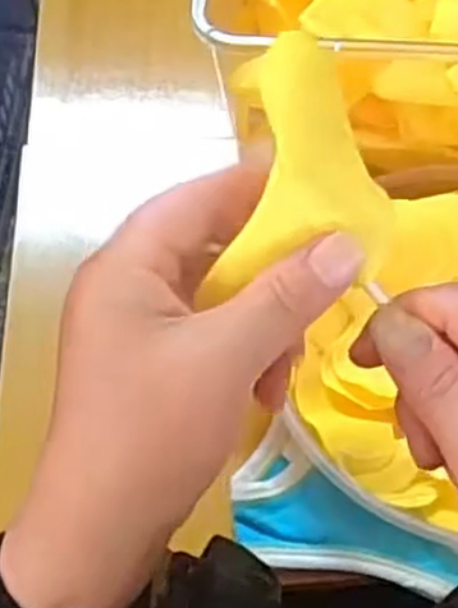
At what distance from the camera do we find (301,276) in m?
0.289

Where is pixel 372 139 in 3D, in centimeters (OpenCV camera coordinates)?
(8.7, -9.9, 54.0)

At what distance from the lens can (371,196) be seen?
0.988 feet

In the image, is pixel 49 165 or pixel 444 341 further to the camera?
pixel 49 165

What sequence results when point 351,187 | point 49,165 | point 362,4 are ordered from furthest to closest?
1. point 49,165
2. point 362,4
3. point 351,187

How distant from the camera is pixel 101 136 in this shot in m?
0.612

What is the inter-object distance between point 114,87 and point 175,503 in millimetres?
418

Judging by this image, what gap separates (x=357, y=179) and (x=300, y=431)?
0.183 metres

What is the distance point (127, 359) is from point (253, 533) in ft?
0.675

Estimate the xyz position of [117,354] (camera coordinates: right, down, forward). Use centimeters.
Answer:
(-3.3, 1.5, 28.3)

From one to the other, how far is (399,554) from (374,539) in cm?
1.5

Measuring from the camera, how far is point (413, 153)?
1.776 feet

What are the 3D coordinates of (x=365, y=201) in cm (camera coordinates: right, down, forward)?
(4.5, -3.4, 29.9)

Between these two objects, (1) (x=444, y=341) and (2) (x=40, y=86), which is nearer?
(1) (x=444, y=341)

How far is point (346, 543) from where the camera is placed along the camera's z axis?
461 mm

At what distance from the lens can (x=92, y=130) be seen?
61.4 cm

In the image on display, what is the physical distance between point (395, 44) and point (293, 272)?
248mm

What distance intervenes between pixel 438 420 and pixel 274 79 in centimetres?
12.3

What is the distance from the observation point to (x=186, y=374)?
0.278 meters

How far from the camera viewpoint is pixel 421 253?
0.491 meters

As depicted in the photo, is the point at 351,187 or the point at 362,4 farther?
the point at 362,4

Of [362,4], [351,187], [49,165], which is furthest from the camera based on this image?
[49,165]

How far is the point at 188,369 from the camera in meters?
0.278
